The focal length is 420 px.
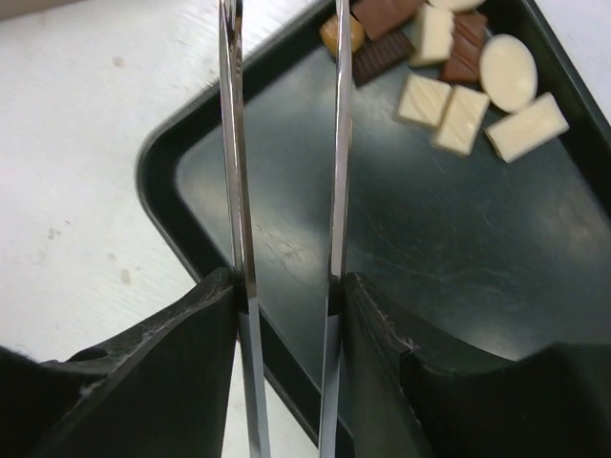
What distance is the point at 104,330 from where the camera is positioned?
0.303 metres

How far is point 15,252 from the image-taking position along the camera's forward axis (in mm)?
299

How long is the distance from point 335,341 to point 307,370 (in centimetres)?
16.5

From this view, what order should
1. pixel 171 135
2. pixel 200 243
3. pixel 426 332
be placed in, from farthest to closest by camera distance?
1. pixel 200 243
2. pixel 171 135
3. pixel 426 332

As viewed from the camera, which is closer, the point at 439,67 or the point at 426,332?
the point at 426,332

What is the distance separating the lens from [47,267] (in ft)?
0.979

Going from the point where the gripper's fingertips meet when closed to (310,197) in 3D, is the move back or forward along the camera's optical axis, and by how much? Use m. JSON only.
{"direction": "forward", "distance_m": 0.116}

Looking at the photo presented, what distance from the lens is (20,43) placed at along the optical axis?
10.54 inches

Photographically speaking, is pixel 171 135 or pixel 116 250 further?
pixel 116 250

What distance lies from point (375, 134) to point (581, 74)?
118mm

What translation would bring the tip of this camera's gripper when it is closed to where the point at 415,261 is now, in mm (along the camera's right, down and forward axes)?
(76, 3, 117)

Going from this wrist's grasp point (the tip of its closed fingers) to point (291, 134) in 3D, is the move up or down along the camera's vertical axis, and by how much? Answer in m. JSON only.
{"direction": "up", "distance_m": 0.077}

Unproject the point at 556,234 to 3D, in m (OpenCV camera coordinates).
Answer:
(0.152, 0.003, 0.253)

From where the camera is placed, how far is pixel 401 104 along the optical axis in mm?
234

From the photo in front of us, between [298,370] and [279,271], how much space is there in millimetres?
71

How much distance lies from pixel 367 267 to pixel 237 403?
0.459 ft

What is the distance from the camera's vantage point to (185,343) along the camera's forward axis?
0.084m

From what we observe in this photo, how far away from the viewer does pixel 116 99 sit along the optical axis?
0.268m

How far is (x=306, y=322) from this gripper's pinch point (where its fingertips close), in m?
0.141

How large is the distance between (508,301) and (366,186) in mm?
116

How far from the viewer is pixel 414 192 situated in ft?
0.845

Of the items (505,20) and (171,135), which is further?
(171,135)

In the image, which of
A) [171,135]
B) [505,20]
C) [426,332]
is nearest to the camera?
[426,332]

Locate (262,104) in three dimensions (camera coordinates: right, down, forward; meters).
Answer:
(-0.027, -0.077, 0.257)

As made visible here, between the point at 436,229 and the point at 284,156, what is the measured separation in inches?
4.17

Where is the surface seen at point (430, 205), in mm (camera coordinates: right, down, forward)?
(77, -14, 258)

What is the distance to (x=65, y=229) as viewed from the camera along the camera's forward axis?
29.1 cm
